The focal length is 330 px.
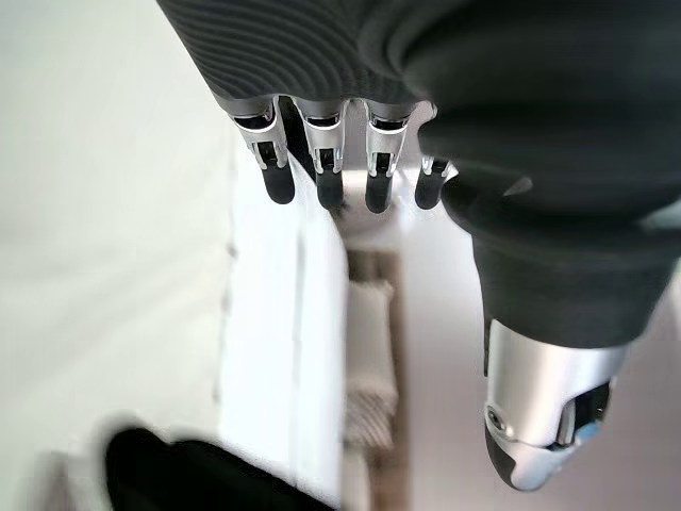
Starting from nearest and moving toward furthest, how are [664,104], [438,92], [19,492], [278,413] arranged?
[664,104] → [438,92] → [19,492] → [278,413]

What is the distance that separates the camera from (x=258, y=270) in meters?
0.718

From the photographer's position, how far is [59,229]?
0.323 m

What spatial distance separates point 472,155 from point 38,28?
47.4cm

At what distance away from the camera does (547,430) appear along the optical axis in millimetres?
76

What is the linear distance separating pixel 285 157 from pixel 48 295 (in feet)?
1.002

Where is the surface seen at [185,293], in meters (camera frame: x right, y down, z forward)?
(-0.234, 0.030, 0.481)

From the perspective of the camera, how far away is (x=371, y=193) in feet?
0.549

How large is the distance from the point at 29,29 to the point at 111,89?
8.2cm

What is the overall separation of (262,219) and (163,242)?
0.318 m

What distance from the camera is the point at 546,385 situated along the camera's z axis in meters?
0.069

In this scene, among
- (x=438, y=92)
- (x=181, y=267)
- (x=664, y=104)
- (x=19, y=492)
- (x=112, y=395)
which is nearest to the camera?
(x=664, y=104)

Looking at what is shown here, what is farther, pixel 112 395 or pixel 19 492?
pixel 112 395

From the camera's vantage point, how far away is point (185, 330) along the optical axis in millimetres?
480

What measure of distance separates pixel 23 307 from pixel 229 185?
1.242ft

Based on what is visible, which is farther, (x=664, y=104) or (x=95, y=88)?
(x=95, y=88)

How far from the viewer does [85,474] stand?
32.9cm

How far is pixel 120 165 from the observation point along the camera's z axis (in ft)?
1.272

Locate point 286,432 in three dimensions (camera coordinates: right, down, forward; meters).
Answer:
(-0.156, 0.415, 0.859)

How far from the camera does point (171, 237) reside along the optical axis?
0.458 m

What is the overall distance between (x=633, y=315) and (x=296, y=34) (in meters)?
0.077

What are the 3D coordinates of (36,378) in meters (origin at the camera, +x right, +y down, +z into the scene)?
(-0.279, 0.095, 0.296)
